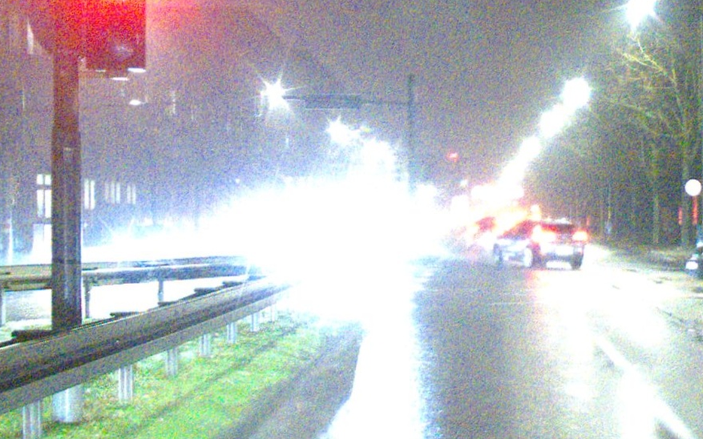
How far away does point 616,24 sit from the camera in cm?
5737

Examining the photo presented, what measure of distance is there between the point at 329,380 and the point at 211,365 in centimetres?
149

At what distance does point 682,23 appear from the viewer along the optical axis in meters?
54.8

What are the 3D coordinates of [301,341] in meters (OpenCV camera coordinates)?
(-0.53, 1.27, 14.24)

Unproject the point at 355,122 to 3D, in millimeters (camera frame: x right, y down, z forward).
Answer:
(144, -2972, 42153)

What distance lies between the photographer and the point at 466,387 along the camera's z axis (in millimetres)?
12148

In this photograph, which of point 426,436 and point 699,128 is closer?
point 426,436

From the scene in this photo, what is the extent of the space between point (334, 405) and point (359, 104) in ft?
115

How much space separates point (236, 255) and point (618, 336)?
19.0ft

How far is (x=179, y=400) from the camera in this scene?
32.2ft

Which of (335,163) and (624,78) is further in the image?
(624,78)

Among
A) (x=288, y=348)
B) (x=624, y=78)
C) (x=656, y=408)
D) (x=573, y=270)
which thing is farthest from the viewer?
(x=624, y=78)

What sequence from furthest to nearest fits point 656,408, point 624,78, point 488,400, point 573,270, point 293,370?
point 624,78 → point 573,270 → point 293,370 → point 488,400 → point 656,408

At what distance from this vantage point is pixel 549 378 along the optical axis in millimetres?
12860

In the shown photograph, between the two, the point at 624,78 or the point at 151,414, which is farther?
the point at 624,78

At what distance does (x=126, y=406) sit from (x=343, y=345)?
590cm

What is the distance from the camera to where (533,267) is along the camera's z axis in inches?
1588

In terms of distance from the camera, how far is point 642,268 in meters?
52.0

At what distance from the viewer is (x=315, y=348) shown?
45.6 feet

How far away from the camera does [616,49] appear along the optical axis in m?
57.3

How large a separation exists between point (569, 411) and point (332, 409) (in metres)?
1.98

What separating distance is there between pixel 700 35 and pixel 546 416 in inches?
1788

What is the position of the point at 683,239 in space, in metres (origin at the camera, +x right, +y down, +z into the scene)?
(13.49, 0.78, 51.69)
